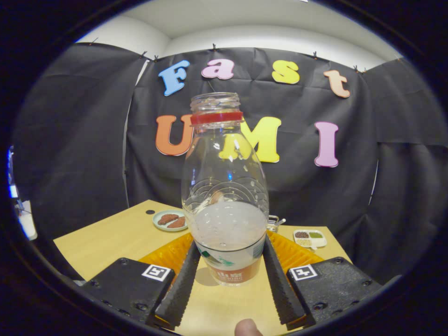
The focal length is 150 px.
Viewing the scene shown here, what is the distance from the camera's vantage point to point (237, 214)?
90 millimetres

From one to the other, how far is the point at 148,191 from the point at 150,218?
15.78 inches

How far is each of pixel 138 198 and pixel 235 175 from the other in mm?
1268

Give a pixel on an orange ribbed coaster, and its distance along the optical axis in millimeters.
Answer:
(296, 254), 87 millimeters

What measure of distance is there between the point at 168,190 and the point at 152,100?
867 millimetres

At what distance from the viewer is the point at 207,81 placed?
97.0cm

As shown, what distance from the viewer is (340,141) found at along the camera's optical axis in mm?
716

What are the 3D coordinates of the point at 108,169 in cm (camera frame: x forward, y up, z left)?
(94.3, -0.3, 89.8)

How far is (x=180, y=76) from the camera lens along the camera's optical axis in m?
1.028

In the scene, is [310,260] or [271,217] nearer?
[310,260]

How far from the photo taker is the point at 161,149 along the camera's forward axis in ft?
3.398

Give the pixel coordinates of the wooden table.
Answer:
(107, 240)

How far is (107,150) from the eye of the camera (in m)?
0.926

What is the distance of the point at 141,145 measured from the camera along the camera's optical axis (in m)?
1.059

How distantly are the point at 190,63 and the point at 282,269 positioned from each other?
58.73 inches

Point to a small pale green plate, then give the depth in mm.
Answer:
[165,228], 623 mm

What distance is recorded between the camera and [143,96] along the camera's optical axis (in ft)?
3.477

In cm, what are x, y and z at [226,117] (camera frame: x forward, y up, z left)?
(8.6, 3.4, -0.1)

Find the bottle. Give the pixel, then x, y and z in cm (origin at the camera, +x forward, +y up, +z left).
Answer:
[225, 196], at (8.8, -1.9, -0.1)

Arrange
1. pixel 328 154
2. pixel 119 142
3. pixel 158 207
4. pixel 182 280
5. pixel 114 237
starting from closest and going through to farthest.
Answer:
pixel 182 280 → pixel 114 237 → pixel 328 154 → pixel 158 207 → pixel 119 142

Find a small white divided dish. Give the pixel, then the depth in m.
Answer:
(310, 238), 0.541 m

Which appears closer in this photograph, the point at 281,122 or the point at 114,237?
the point at 114,237
